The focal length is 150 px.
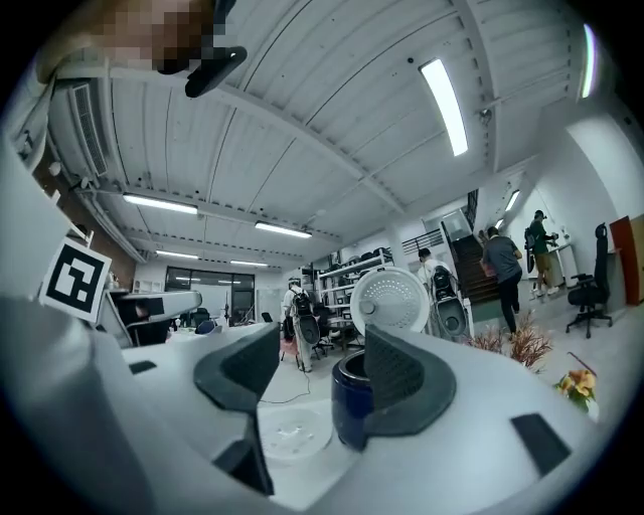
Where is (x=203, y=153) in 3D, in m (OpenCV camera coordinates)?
(-1.377, -1.147, 1.336)

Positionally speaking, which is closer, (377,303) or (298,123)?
(377,303)

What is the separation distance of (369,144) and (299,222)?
6.483ft

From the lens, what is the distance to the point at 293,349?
2.218 metres

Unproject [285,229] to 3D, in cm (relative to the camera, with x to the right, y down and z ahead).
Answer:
(-63.5, -37.5, 263.0)

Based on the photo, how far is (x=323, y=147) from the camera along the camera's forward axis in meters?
1.377

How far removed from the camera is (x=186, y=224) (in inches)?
99.38

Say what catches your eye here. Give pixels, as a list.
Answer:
- cooker (346, 408)

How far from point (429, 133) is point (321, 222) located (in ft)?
7.884

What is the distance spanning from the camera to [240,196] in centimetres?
214.3

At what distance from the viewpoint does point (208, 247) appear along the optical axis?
3.408 metres

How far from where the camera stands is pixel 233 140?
1.295 meters

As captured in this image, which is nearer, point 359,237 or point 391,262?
point 391,262

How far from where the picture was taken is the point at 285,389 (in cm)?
144.1

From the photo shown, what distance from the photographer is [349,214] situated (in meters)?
2.982

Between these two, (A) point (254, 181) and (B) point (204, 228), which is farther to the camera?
(B) point (204, 228)

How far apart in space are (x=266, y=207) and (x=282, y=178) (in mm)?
734

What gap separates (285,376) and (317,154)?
9.836 ft
